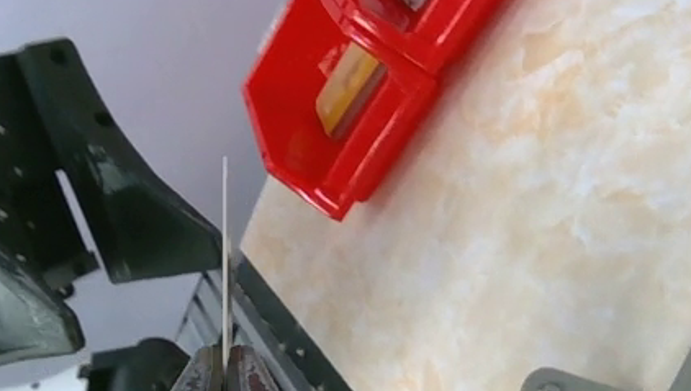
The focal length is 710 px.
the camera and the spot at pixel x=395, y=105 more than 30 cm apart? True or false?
true

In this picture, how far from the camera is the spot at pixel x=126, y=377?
45.3 cm

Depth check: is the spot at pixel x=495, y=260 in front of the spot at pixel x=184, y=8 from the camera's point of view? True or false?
true

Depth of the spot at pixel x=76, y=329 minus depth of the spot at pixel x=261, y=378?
6.7 cm

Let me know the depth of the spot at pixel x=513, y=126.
43.0 cm

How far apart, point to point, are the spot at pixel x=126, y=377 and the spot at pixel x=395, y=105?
25.6 cm

